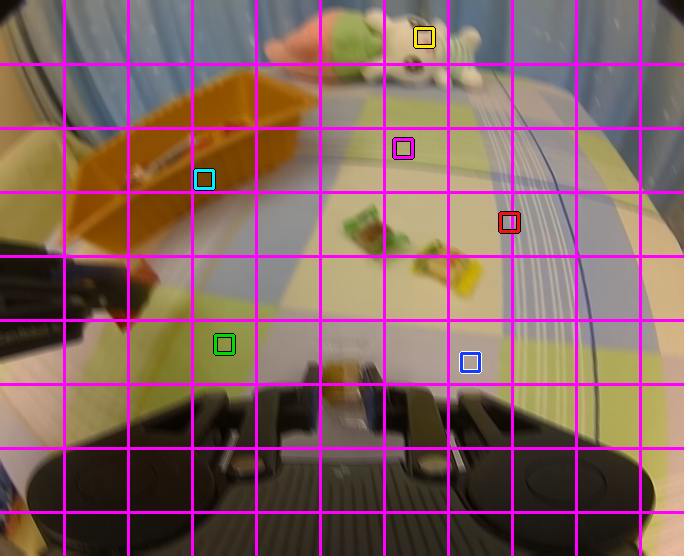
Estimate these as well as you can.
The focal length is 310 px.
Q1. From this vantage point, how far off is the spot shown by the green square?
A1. around 198 mm

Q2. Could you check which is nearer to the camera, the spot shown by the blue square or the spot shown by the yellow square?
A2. the spot shown by the blue square

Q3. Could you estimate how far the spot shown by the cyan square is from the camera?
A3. around 257 mm

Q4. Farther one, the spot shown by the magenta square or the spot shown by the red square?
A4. the spot shown by the magenta square

